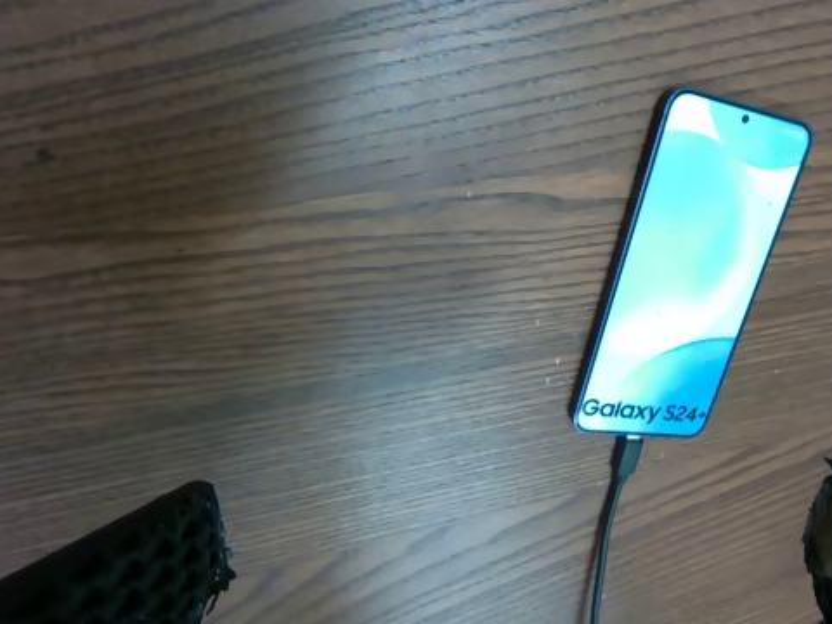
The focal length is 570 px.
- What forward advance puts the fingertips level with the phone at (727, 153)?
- 0.17 metres.
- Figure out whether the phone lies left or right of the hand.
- Right.
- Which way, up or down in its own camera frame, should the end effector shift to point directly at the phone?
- Up.
